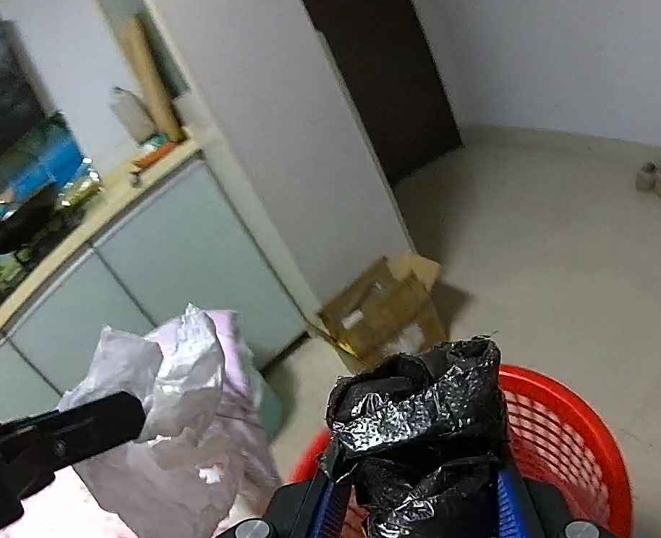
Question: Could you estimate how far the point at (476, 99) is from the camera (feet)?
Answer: About 7.1 feet

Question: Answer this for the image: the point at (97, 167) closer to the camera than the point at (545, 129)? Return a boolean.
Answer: True

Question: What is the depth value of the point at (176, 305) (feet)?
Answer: About 4.1 feet

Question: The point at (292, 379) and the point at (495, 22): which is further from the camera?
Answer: The point at (495, 22)

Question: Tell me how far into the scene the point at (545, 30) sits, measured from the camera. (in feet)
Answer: About 5.1 feet

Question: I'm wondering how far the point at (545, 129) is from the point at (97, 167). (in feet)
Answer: About 6.4 feet

